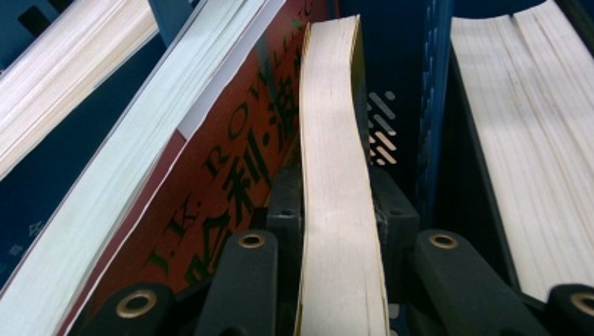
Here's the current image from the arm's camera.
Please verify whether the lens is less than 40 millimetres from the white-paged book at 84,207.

nope

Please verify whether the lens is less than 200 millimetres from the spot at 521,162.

yep

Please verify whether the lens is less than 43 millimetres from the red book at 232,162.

nope

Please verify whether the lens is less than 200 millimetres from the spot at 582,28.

yep

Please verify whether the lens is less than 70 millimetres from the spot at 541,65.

nope

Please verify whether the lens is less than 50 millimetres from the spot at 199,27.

nope

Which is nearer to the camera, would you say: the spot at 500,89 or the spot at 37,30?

the spot at 500,89

